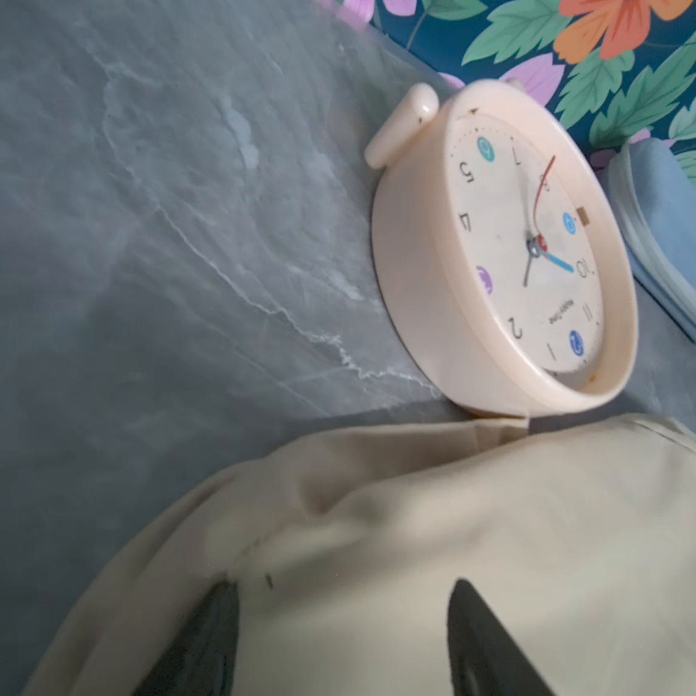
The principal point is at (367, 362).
Question: In millimetres, how far is the clock from the fingertips along x, y and z, given camera axes x right, y down, z forward? Positive values mean it lies in that axis's positive direction from the fingertips.
Answer: [58, -86, 58]

